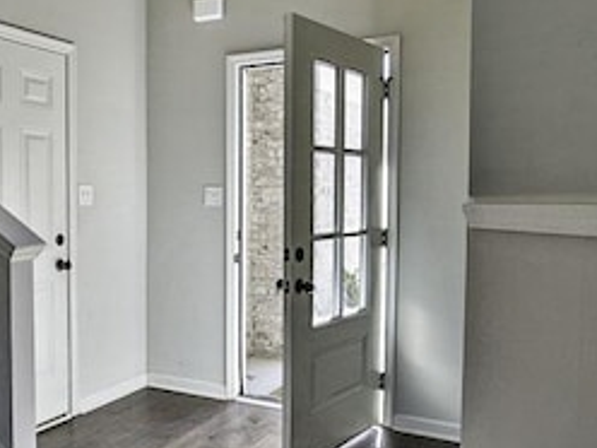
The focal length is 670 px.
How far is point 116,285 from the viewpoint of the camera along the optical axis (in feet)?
13.5

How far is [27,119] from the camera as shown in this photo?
3.41 m

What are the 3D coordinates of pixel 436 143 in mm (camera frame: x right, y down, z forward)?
(703, -422, 3658)

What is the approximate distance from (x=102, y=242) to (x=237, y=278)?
33.9 inches

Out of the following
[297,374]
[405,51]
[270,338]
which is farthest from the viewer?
[270,338]

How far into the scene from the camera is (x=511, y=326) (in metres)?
1.61

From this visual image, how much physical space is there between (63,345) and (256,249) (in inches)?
95.2

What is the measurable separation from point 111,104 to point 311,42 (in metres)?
1.52

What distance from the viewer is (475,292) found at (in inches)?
69.0

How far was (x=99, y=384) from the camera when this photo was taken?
3.97 m

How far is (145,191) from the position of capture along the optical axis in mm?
4317

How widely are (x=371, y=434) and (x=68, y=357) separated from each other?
5.79ft

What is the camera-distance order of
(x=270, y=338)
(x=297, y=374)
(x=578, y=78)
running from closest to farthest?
(x=578, y=78) < (x=297, y=374) < (x=270, y=338)

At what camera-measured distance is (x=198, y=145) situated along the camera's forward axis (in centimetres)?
416

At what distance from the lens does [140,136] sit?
168 inches

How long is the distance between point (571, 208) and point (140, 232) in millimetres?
3291

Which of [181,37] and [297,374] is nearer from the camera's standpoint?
[297,374]

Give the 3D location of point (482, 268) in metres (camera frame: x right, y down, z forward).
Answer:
(0.44, 0.11, 1.72)

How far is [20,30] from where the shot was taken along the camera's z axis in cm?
333

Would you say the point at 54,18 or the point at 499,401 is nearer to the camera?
the point at 499,401

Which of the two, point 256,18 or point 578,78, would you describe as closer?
point 578,78

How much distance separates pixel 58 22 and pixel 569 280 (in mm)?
3124

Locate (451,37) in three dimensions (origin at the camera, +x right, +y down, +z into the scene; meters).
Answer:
(0.76, -0.96, 3.60)
